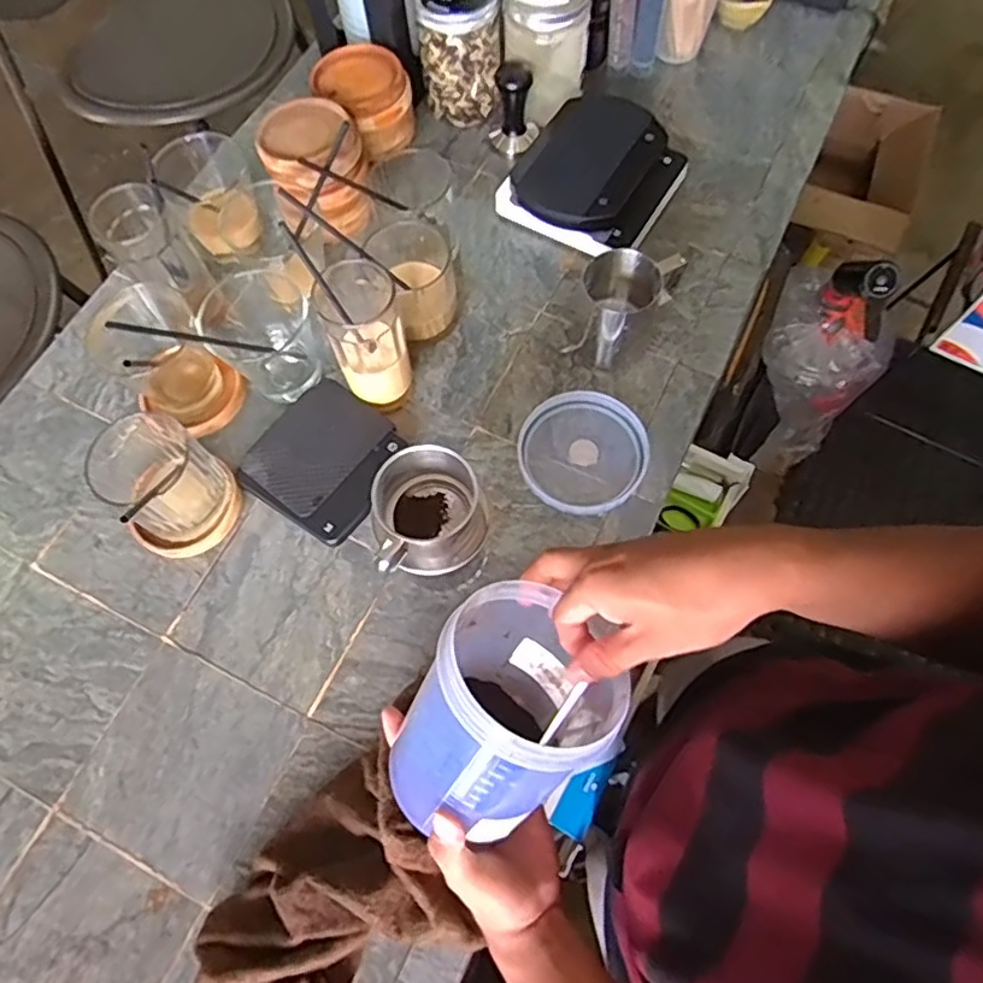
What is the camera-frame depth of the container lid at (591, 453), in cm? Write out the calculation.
Edges: (517, 453), (650, 453)
Actual size across the view ≈ 12.5 cm
Size in pixels = 650 - 517 = 133 px
Focal length ≈ 680 px
Depth = focal length * actual size / size in pixels = 680 * 12.5 / 133 = 63.9 cm
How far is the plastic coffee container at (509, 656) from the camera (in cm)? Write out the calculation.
Edges: (501, 580), (501, 840)
Actual size across the view ≈ 17.1 cm
Size in pixels = 840 - 580 = 260 px
Depth = focal length * actual size / size in pixels = 680 * 17.1 / 260 = 44.7 cm
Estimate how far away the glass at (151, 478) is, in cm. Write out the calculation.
Edges: (101, 431), (215, 526)
Actual size across the view ≈ 12.9 cm
Size in pixels = sqrt((215 - 101)^2 + (526 - 431)^2) = 148 px
Depth = focal length * actual size / size in pixels = 680 * 12.9 / 148 = 59.3 cm
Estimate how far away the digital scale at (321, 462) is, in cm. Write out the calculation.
Edges: (365, 403), (284, 516)
Actual size across the view ≈ 13.0 cm
Size in pixels = sqrt((365 - 284)^2 + (516 - 403)^2) = 139 px
Depth = focal length * actual size / size in pixels = 680 * 13.0 / 139 = 63.6 cm
